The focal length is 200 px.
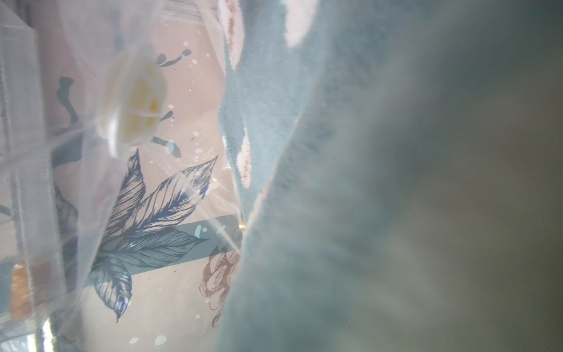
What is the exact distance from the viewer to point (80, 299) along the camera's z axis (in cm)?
39.1

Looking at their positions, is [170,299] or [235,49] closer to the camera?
[235,49]

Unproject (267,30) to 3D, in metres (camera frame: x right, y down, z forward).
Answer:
(-0.008, -0.071, 0.104)

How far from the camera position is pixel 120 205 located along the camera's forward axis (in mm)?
415

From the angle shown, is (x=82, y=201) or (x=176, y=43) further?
(x=176, y=43)

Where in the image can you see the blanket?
(351, 197)

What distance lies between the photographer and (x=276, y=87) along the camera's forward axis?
10.3 centimetres

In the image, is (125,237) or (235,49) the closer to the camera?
(235,49)

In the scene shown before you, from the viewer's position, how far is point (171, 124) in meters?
0.452

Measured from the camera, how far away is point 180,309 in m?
0.458

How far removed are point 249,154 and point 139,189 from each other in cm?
38.4

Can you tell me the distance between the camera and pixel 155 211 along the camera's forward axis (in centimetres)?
43.9

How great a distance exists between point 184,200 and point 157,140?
138mm

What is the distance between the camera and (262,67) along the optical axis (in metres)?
0.118

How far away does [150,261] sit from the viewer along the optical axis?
17.13 inches

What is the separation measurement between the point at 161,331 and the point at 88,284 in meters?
0.176

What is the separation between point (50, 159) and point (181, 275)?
1.049ft

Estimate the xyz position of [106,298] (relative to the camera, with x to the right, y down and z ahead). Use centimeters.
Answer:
(-36.3, 23.9, 40.7)
